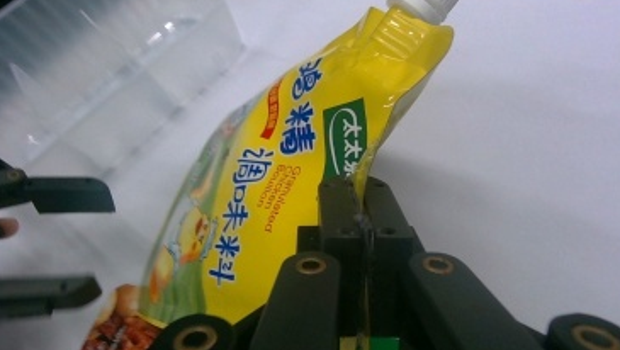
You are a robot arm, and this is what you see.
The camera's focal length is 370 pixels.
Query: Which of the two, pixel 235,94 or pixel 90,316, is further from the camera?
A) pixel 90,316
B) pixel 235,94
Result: B) pixel 235,94
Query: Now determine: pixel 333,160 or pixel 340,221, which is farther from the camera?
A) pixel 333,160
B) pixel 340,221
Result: A) pixel 333,160
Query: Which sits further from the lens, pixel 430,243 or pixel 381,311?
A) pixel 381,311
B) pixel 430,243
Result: B) pixel 430,243
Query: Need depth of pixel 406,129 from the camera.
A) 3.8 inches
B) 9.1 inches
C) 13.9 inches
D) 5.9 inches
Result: B) 9.1 inches
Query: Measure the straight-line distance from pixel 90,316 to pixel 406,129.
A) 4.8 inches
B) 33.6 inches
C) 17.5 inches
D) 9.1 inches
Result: D) 9.1 inches
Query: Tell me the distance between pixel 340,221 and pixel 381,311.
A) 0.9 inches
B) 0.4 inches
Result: A) 0.9 inches
